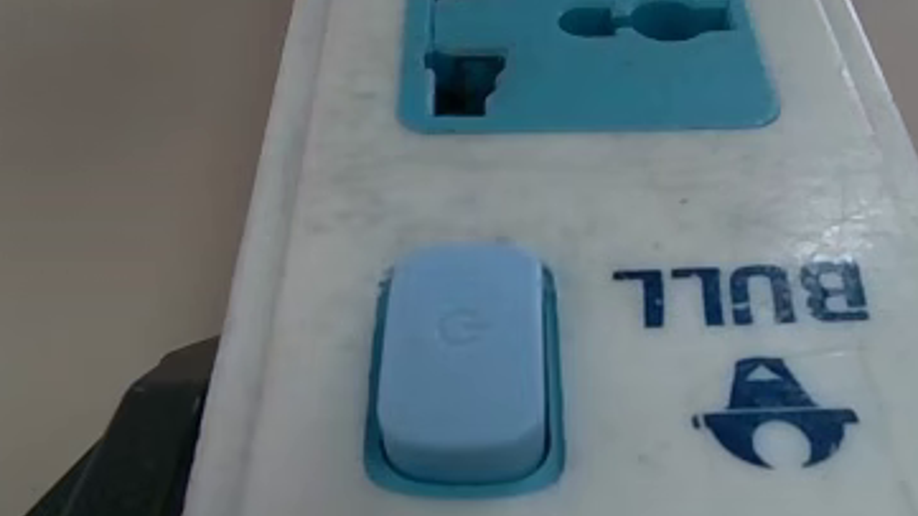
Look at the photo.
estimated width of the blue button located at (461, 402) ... 1.1 cm
